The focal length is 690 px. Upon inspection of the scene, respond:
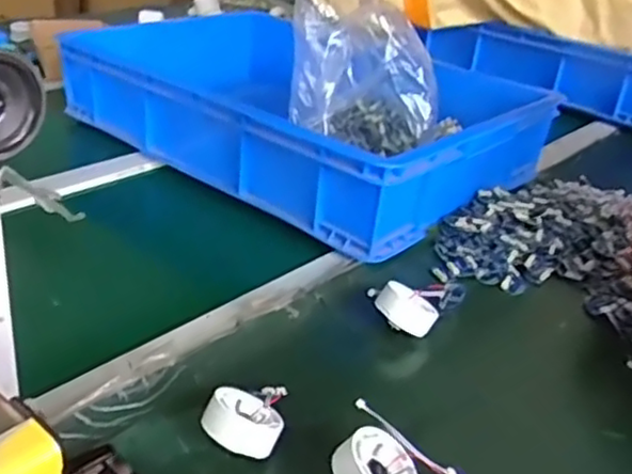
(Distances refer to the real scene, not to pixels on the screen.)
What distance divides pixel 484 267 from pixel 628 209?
0.28m

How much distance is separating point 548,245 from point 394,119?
25.1 cm

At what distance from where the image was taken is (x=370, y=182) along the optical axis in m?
0.69

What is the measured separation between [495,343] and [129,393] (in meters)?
0.34

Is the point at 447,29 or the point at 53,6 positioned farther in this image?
the point at 53,6

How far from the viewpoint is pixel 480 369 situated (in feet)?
2.08

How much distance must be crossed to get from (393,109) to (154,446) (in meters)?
0.57

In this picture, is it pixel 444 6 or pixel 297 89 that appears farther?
pixel 444 6

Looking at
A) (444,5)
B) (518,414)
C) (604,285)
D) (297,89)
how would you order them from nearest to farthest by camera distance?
(518,414) → (604,285) → (297,89) → (444,5)

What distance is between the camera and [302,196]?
0.77m

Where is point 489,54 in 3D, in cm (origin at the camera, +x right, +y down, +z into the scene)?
(32.9, -34.8, 137.0)

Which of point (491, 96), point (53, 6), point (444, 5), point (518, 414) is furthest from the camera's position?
point (53, 6)

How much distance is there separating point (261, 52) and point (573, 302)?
2.478 feet

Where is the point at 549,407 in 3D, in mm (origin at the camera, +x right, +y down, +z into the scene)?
(199, 146, 607)

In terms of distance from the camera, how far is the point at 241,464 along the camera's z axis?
1.589 feet

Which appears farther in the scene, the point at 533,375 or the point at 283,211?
the point at 283,211

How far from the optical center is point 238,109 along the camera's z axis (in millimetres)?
801

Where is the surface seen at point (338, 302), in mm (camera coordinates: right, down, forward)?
(21, 64, 671)

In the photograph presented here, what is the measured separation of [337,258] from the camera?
733mm

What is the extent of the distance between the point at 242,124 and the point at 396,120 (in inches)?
8.66

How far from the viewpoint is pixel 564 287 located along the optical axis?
0.77 meters

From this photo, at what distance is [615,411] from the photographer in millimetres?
603

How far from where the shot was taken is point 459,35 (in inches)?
54.46
